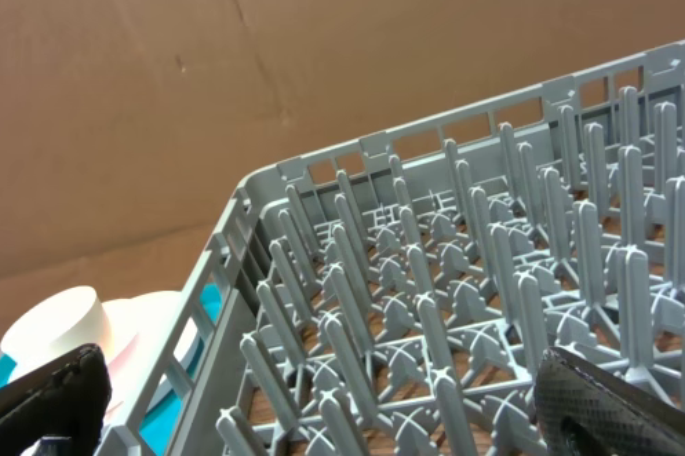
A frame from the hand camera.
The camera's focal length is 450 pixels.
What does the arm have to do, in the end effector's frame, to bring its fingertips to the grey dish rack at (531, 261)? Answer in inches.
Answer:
6.6 in to the right, then 4.6 in down, then 9.2 in forward.
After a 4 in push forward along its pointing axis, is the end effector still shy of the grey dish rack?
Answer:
Yes.
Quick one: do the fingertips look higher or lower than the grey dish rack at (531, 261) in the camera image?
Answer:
Lower.
